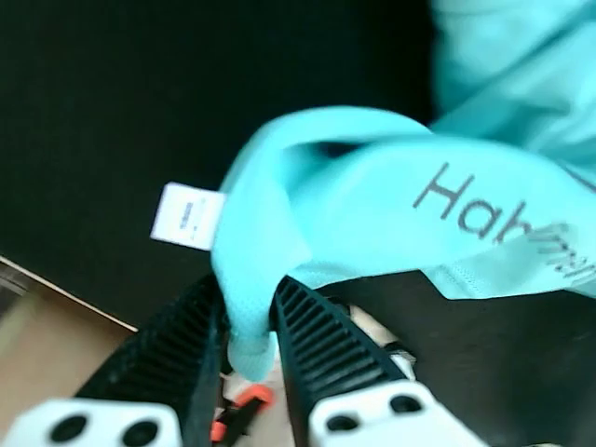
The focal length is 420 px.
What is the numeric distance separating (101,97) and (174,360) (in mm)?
157

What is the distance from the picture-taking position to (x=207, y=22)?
185 millimetres

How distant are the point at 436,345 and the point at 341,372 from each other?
6.90 inches

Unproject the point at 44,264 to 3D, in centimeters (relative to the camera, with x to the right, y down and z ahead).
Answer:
(-14.1, 2.3, 23.5)

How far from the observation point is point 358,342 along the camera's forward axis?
0.309ft

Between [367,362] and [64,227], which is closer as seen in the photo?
[367,362]

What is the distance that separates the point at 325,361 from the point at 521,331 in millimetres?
188

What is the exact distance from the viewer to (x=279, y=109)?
0.194 metres

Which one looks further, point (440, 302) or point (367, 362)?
point (440, 302)

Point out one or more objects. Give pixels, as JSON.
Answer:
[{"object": "teal shirt", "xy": [372, 213]}]

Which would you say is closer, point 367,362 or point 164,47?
point 367,362

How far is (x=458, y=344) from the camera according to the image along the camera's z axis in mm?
241

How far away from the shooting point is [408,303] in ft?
0.758

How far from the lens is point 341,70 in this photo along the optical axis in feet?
0.607

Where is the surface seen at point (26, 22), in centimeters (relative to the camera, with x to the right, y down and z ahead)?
(-12.2, -9.1, 18.9)

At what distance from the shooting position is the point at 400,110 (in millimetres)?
188

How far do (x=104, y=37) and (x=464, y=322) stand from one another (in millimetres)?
230

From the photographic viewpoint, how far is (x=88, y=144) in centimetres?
20.9
